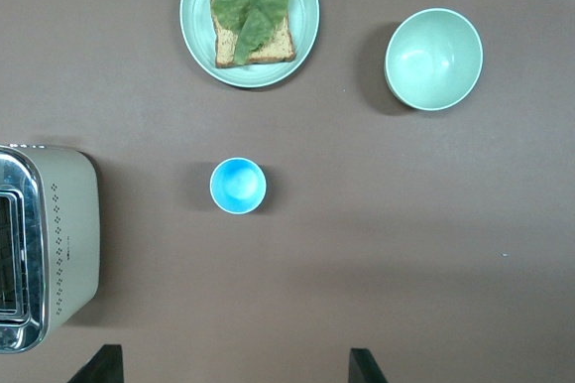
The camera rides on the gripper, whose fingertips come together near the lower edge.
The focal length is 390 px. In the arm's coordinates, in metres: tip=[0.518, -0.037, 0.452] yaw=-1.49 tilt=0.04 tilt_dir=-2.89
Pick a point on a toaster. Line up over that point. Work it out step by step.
Toaster: at (27, 198)
Spot straight below the gripper: (252, 226)
Offset right in the image ~ -0.251 m
Offset up in the image ~ 0.061 m
Image right, in the arm's axes = (cos(yaw), sin(yaw)) = (cos(-1.49), sin(-1.49)) = (0.081, -0.997)
Image up, in the arm's axes = (-sin(yaw), cos(yaw)) = (0.997, 0.081)
Move = offset right * image right + offset up * image up = -0.251 * (0.081, -0.997) + 0.061 * (0.997, 0.081) = (0.040, 0.255) m
Target = tip + move = (0.518, -0.037) + (0.040, 0.255) = (0.558, 0.218) m
Length of the move = sqrt(0.040**2 + 0.255**2) = 0.258 m
Already lined up (within 0.02 m)? 0.258 >= 0.02, so no
